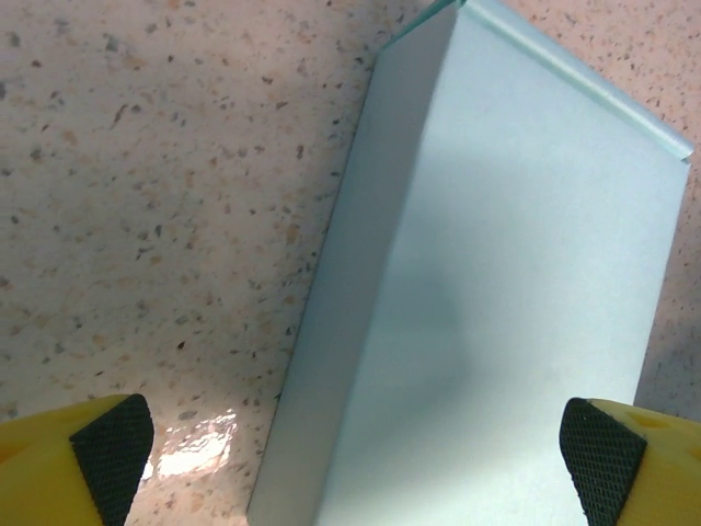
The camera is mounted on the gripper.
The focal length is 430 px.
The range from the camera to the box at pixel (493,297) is 11 centimetres.
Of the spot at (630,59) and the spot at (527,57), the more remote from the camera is the spot at (630,59).
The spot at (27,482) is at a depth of 6 centimetres.
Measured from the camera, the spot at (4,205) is 10 centimetres away.
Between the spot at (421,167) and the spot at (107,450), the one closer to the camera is the spot at (107,450).
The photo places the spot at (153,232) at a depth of 11 centimetres.
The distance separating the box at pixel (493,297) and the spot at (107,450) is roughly 9 centimetres.
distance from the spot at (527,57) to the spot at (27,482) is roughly 13 centimetres
